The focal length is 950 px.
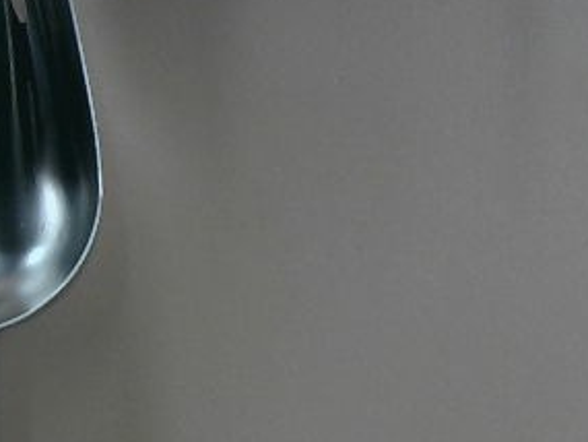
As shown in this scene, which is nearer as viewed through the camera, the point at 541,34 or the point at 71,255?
the point at 71,255

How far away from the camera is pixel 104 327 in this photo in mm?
379

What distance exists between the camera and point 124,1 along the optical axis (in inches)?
14.61

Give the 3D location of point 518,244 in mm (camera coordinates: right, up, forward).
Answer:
(89, -9, 374)

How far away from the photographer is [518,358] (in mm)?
377

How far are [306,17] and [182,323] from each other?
12.8 centimetres

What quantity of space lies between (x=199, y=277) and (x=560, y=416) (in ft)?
0.511

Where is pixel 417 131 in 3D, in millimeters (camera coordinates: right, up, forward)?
(48, 35, 372)

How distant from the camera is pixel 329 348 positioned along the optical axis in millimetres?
378

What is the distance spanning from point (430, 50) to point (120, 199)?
0.133 meters

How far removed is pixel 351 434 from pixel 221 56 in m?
0.157

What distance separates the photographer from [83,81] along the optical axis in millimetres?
344

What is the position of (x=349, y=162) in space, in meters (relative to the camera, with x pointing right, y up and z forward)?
(0.022, 0.023, 0.373)

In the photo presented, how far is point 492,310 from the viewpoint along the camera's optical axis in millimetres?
376

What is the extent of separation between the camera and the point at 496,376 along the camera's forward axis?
377mm

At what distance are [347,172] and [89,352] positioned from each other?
0.124 metres

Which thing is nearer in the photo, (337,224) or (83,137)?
(83,137)

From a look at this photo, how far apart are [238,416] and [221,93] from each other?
12.7cm

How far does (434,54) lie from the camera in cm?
37.0

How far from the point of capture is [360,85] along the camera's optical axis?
0.372 meters

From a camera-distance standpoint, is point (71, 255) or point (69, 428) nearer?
point (71, 255)
